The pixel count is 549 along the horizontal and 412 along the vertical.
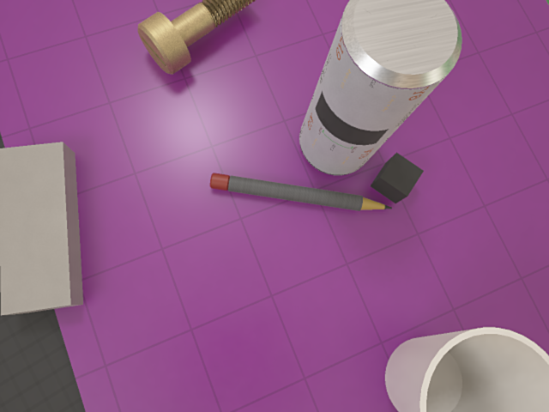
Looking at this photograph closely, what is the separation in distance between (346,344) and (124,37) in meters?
0.269

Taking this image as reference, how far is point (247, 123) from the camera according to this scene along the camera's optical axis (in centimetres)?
30.4

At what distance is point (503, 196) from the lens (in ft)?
1.014

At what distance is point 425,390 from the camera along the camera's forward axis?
0.197 m

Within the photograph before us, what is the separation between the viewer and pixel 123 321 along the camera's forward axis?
0.879ft

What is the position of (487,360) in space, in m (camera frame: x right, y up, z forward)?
(0.124, -0.090, 0.245)

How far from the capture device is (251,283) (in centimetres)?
28.0

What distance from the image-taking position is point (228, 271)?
28.0 cm

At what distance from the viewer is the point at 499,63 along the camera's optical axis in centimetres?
33.3

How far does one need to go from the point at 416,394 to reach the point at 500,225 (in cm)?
15.8

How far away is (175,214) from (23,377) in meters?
0.135

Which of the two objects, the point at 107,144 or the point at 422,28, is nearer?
the point at 422,28

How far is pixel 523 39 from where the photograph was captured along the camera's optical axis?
0.340m

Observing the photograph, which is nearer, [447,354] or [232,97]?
[447,354]

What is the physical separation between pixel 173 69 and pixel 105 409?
0.730 feet

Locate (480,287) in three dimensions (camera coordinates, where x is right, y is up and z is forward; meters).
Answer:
(0.143, -0.056, 0.293)

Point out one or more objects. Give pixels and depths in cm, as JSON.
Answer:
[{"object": "block", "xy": [396, 178], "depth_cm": 28.1}, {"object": "bolt", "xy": [184, 31], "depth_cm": 28.6}, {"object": "can", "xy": [377, 78], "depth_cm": 17.4}, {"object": "pen", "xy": [293, 192], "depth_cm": 28.5}, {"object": "cup", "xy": [469, 373], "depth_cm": 26.7}]

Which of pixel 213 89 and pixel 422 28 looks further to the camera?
pixel 213 89
